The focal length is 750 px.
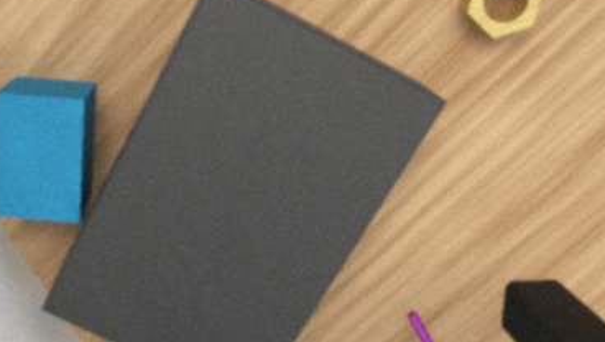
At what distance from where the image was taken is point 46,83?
0.715 feet

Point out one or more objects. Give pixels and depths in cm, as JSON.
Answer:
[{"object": "block", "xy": [45, 148], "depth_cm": 20.5}, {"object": "box", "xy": [239, 191], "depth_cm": 21.1}, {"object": "nut", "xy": [520, 7], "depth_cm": 23.0}]

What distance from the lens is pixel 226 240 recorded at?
0.704 ft

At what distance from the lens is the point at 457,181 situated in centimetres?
25.1

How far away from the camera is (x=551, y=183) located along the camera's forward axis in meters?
0.26

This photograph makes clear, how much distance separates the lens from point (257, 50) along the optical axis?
0.654 ft

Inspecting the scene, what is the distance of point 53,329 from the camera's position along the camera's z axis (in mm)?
236
